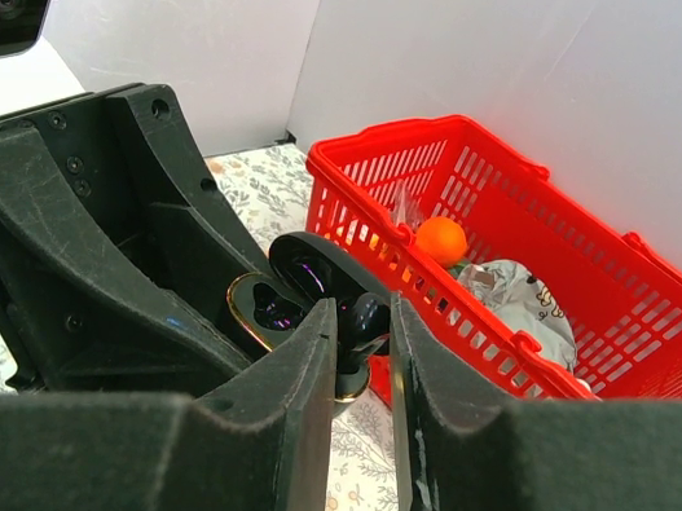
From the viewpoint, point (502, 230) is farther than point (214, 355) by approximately 0.573 m.
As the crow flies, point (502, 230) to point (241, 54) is 0.511 m.
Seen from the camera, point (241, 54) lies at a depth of 0.841 m.
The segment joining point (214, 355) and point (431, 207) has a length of 0.676 m.
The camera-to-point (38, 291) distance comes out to 0.156 m.
